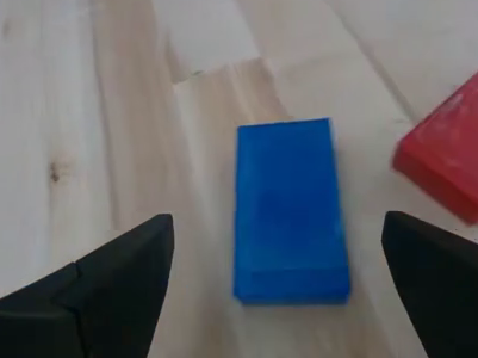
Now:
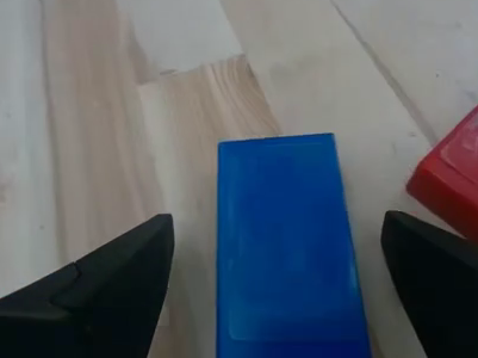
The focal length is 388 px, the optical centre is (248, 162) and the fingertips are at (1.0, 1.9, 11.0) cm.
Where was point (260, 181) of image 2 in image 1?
[270, 156]
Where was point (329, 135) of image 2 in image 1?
[326, 120]
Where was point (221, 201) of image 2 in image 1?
[239, 170]
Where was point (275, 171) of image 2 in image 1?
[282, 148]
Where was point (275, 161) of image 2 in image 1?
[283, 141]
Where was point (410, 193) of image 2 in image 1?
[392, 167]
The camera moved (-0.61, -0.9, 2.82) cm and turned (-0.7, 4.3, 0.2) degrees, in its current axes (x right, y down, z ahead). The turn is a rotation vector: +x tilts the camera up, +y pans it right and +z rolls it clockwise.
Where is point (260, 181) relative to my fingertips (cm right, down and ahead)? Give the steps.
Match in image 1: (270, 156)
Lens distortion: small
Without the rotation = (270, 156) rotated by (0.7, -4.3, -0.2) degrees = (241, 151)
Disparity in y = 151 − 181 = -30 px
Pixels from centre = 151 − 162 = -11 px
Depth = (focal length × move down − pixels from centre × move ahead) / disparity = (388 × (-0.9) − (-11) × 2.82) / (-30) = (-349.2 − (-31.02)) / (-30) = -318.18 / (-30) = 10.6 cm
Right of the camera = (x − centre x) × depth / focal length = (260 − 248) × 10.6 / 388 = 0.3 cm
Down from the camera = (y − centre y) × depth / focal length = (181 − 162) × 10.6 / 388 = 0.5 cm
From the fingertips = (right, down, depth) − fingertips = (0.3, 0.5, 10.6) − (1.0, 1.9, 11.0) = (-0.7, -1.4, -0.4) cm
If I closed now, would that point be between the fingertips? maybe
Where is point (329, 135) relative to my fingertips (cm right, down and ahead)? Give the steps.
Match in image 1: (326, 120)
Lens distortion: small
Without the rotation = (326, 120) rotated by (0.7, -4.3, -0.2) degrees = (296, 116)
Disparity in x = 296 − 329 = -33 px
Pixels from centre = 296 − 248 = 48 px
Depth = (focal length × move right − pixels from centre × move ahead) / disparity = (388 × (-0.61) − 48 × 2.82) / (-33) = (-236.68 − 135.36) / (-33) = -372.04 / (-33) = 11.3 cm
Right of the camera = (x − centre x) × depth / focal length = (329 − 248) × 11.3 / 388 = 2.4 cm
Down from the camera = (y − centre y) × depth / focal length = (135 − 162) × 11.3 / 388 = -0.8 cm
From the fingertips = (right, down, depth) − fingertips = (2.4, -0.8, 11.3) − (1.0, 1.9, 11.0) = (1.4, -2.7, 0.3) cm
If I closed now, would that point be between the fingertips? no
